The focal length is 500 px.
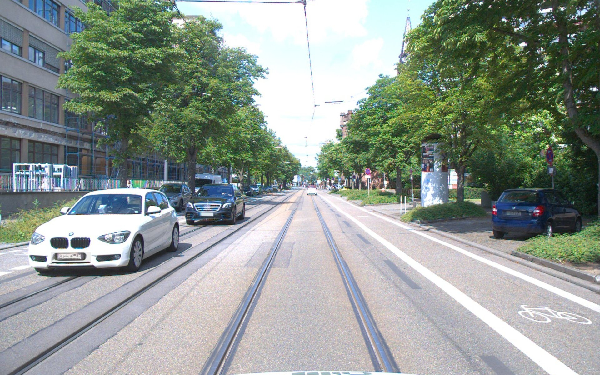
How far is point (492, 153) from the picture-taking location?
104ft

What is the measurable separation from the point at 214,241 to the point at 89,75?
11.4 m

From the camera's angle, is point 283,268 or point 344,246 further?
point 344,246

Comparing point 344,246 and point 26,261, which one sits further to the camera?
point 344,246

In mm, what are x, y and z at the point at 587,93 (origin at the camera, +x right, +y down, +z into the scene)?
(9663, -2970, 17270)

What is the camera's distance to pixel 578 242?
10.8 m

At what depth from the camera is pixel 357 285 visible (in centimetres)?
783

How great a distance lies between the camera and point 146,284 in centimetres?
780

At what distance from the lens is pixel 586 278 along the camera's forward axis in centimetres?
866

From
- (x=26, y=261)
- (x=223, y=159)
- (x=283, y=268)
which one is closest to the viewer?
(x=283, y=268)

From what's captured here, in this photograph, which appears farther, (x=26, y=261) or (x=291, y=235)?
(x=291, y=235)

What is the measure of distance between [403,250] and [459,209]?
45.8ft

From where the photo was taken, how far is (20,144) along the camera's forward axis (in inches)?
1525

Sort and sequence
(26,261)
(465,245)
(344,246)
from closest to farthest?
(26,261), (344,246), (465,245)

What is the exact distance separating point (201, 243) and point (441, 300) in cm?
784

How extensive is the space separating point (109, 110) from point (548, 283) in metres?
19.5

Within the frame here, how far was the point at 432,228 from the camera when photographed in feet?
61.8

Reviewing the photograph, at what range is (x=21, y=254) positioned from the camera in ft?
38.0

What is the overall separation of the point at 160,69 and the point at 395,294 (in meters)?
21.2

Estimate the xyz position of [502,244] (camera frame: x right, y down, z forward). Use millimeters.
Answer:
(5348, 1551, 13670)

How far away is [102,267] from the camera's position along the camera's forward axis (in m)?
9.06

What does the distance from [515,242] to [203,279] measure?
9.84 metres

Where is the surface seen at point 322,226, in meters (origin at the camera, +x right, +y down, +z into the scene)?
(0.65, 1.52, 19.22)
